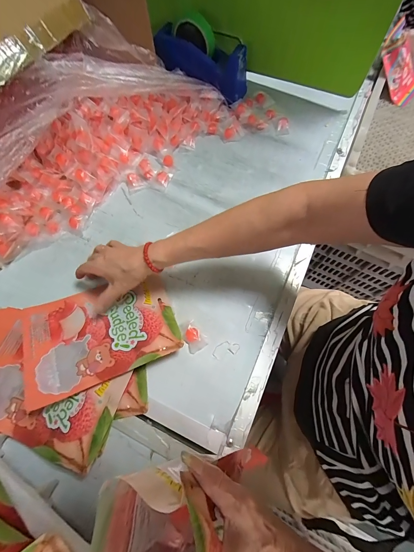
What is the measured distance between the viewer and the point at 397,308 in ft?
0.774

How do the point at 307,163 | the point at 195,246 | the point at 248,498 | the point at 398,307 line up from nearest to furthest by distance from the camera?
the point at 248,498 < the point at 398,307 < the point at 195,246 < the point at 307,163

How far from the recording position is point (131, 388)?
36.7 centimetres

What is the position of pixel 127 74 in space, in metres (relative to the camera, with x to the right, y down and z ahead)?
(-0.148, -0.375, 0.456)

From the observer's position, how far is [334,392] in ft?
1.098

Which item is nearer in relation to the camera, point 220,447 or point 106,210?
point 220,447

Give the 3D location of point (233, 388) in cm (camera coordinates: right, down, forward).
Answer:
(3.9, 16.7, 36.6)

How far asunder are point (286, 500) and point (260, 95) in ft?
2.791

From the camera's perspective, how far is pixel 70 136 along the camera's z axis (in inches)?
19.15

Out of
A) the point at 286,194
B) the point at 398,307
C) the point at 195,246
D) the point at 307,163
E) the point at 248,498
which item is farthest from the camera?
the point at 307,163

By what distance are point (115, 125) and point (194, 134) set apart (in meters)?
0.166

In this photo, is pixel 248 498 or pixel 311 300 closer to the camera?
pixel 248 498

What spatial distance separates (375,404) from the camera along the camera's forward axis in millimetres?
260

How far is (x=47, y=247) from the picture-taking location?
456mm

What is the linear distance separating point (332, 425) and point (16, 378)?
461mm

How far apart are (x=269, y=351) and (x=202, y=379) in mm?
111

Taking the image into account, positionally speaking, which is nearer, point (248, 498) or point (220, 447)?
point (248, 498)

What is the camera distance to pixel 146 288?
41.3 cm

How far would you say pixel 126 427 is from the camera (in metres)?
0.352

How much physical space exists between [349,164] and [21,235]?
2.131ft

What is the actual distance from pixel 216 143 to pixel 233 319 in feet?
1.323

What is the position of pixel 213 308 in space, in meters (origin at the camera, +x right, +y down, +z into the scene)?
(0.011, 0.054, 0.410)

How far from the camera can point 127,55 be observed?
0.495 m
